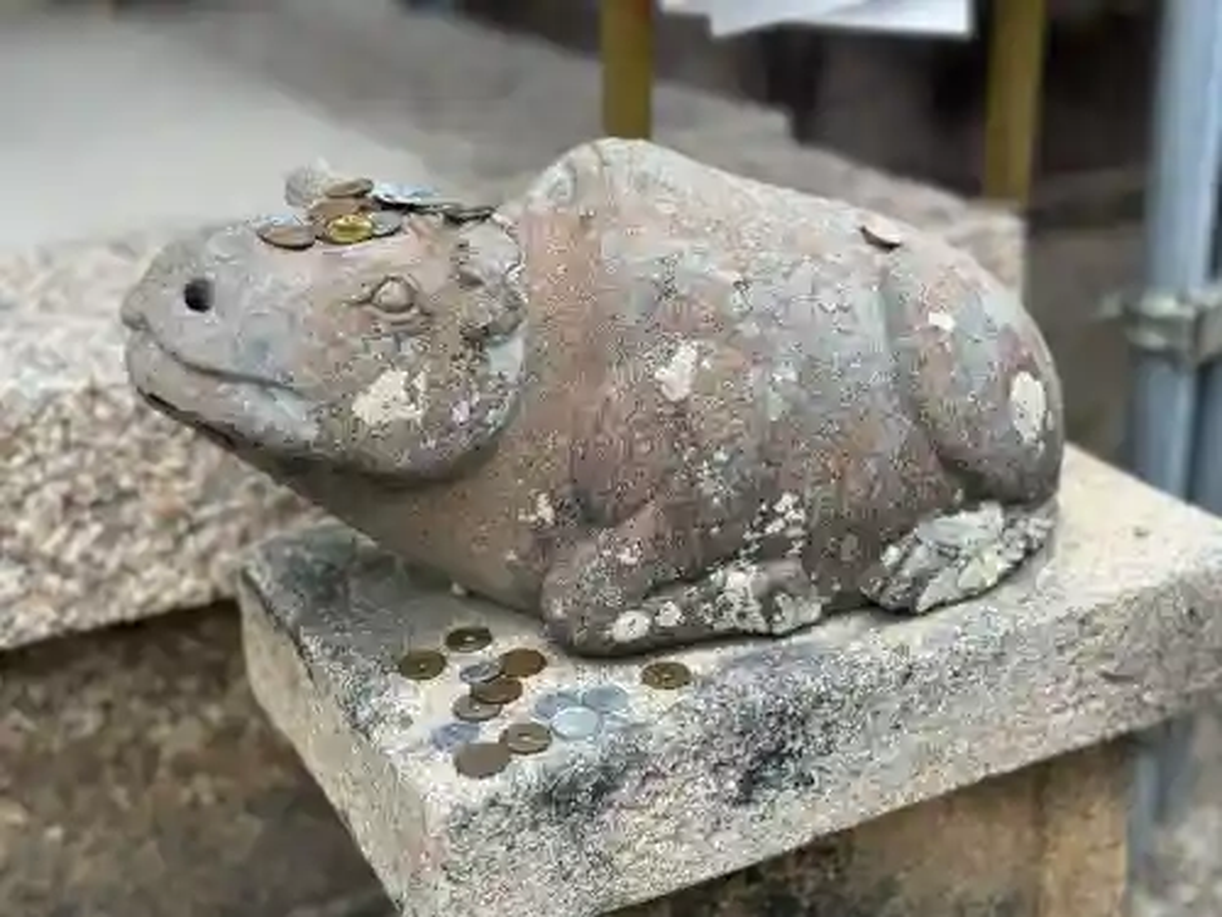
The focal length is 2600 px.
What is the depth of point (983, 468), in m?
1.277
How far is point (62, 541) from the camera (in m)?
1.434
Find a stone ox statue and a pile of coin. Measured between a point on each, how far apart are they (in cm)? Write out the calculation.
Stone ox statue: pixel (629, 397), depth ≈ 121.0 cm
Pile of coin: pixel (507, 690), depth ≈ 122.7 cm
Gap in the image plane ≈ 14.9 cm
Depth gap = 122.7 - 121.0 = 1.7 cm
Total distance = √(gap in the image plane² + depth gap²) = √(14.9² + 1.7²) = 15.0 cm
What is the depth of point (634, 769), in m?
1.196
